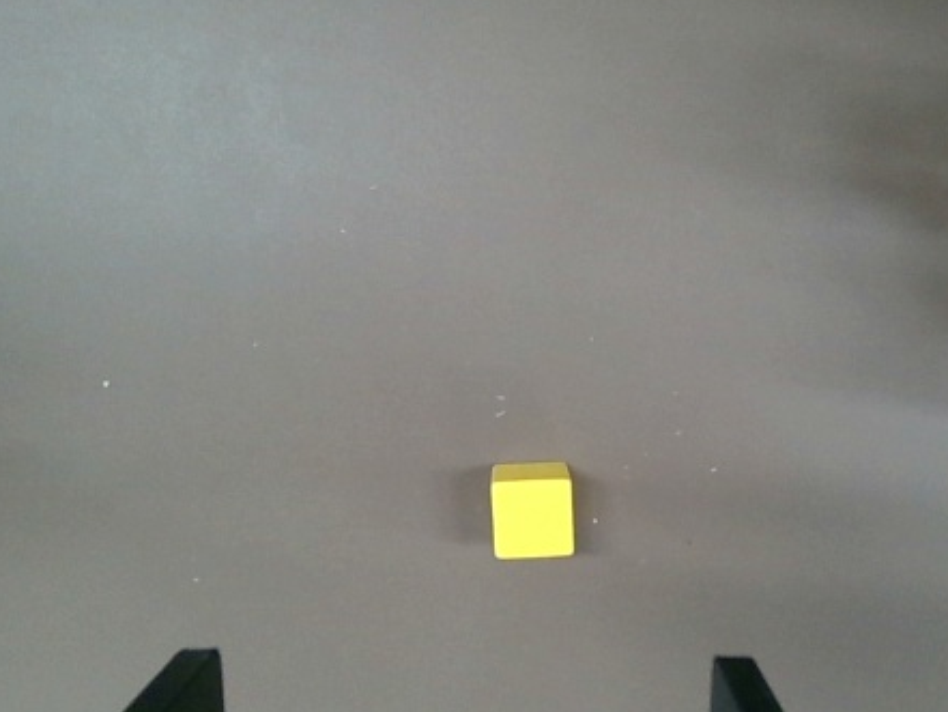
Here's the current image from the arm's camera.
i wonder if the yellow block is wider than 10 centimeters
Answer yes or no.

no

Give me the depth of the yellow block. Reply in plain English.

The range from the camera to the yellow block is 51.8 centimeters.

